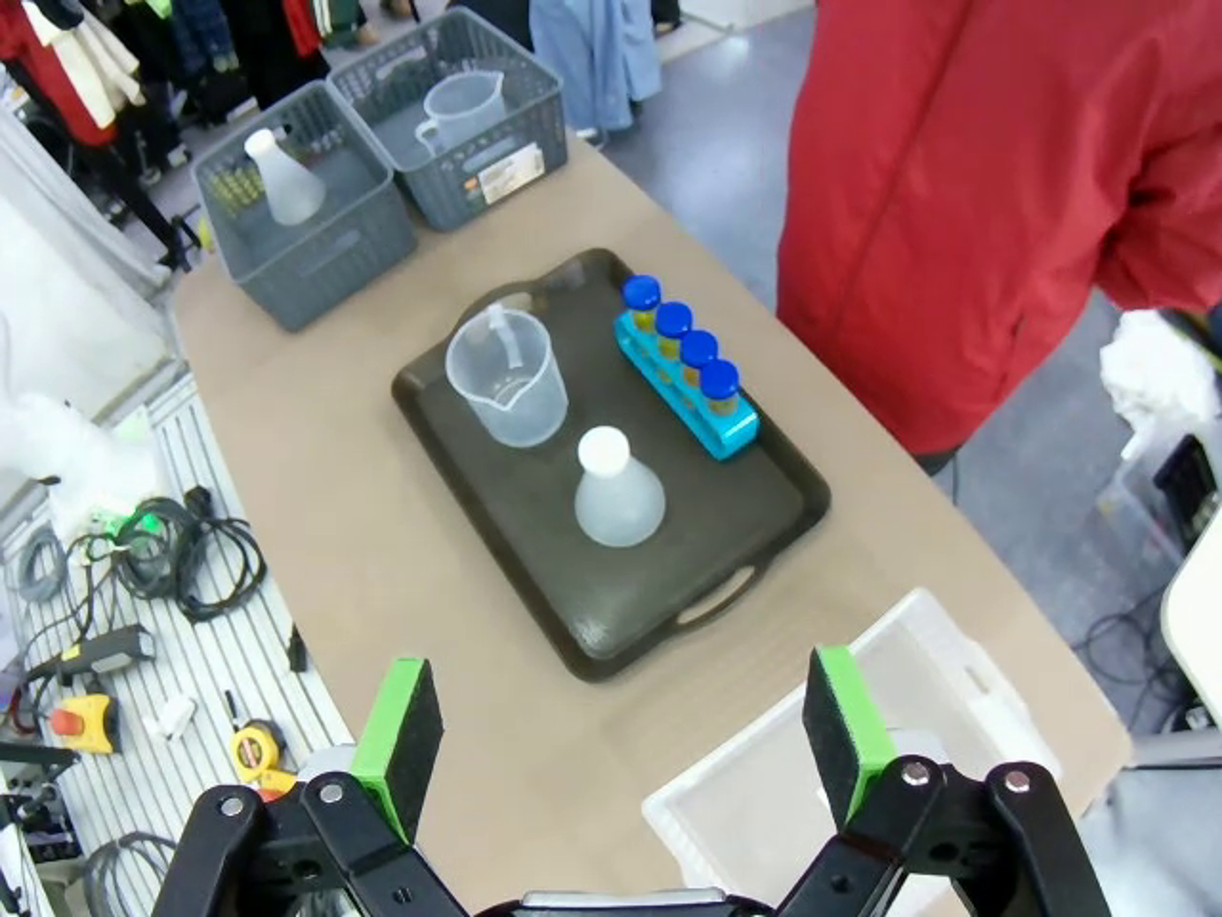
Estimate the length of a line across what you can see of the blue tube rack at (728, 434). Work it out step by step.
True size ≈ 17.4 cm
Edge pixels: (620, 318), (747, 444)
Size in the image = √((747 − 620)² + (444 − 318)²) = 179 px
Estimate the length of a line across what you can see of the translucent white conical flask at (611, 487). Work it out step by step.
True size ≈ 7.1 cm
Edge pixels: (579, 487), (661, 487)
Size in the image = 661 − 579 = 82 px
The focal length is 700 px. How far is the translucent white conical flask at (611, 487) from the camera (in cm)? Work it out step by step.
Distance = focal length × true size / size in the image = 700 × 7.1 / 82 = 60.6 cm
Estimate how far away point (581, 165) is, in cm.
83.9
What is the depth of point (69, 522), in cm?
78.2
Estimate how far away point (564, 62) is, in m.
1.730
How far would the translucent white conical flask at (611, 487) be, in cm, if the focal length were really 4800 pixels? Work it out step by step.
Distance = focal length × true size / size in the image = 4800 × 7.1 / 82 = 415.6 cm
